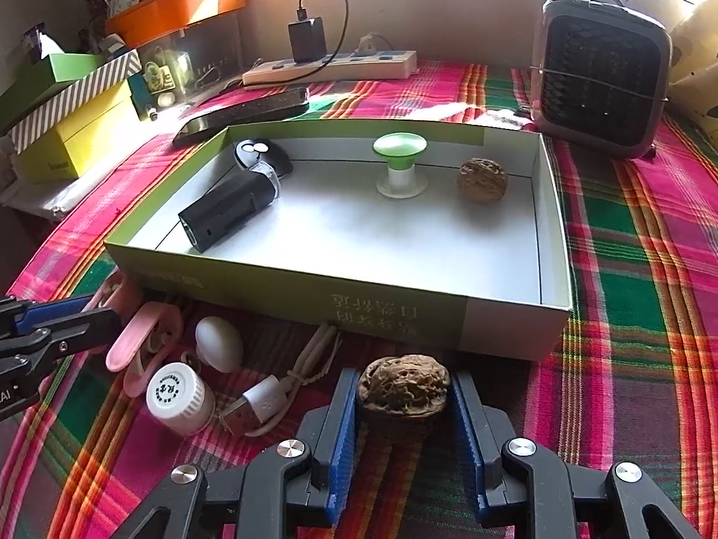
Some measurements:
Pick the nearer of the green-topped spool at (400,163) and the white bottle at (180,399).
white bottle
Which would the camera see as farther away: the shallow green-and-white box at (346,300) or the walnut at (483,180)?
walnut
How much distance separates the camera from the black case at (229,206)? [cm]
19.2
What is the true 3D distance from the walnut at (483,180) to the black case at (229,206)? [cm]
15.0
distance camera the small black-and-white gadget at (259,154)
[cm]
23.3
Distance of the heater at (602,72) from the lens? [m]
0.212
